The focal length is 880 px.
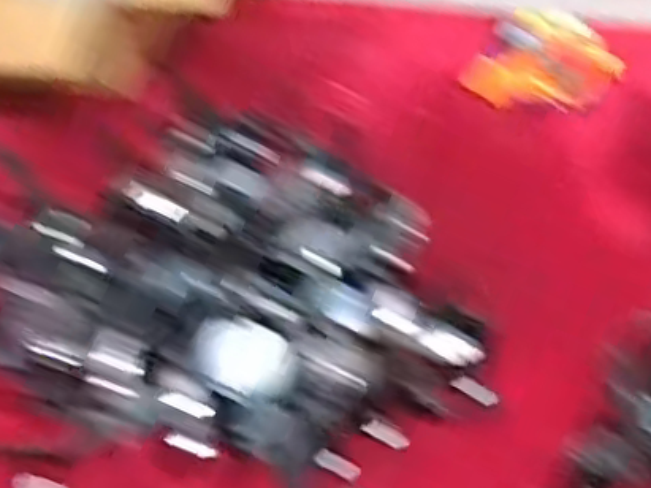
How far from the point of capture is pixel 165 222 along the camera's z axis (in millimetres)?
820

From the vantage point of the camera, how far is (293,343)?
72.2cm

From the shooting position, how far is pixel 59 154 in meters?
1.023

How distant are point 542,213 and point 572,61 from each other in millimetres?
272

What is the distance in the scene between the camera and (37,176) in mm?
1019

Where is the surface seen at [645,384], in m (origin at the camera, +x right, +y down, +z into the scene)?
(0.260, 0.114, 0.679)

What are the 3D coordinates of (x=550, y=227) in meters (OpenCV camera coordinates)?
(0.260, -0.019, 0.989)

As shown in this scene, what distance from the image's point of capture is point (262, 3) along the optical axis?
4.042ft

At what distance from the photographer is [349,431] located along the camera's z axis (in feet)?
2.271

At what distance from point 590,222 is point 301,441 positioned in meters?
0.481

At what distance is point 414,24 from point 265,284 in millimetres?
623

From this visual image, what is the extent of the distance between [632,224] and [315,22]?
52.4cm

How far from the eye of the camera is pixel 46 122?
1.038 metres

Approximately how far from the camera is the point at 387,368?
72.0cm

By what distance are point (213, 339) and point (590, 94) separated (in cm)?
66.0

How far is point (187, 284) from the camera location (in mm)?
756

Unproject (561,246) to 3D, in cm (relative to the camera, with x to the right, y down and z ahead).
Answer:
(26.7, 0.2, 96.6)

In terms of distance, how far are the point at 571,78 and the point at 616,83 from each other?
0.063m
